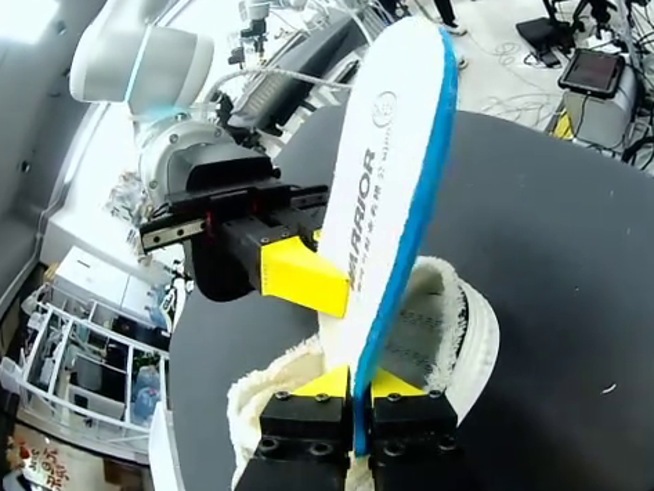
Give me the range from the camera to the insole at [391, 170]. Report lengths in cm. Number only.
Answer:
8.9
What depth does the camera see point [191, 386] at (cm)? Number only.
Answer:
44.4
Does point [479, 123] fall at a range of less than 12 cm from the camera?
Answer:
No.
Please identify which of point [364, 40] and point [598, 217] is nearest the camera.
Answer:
point [598, 217]
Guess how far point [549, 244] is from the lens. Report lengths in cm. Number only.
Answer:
14.2
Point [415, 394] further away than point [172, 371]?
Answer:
No.
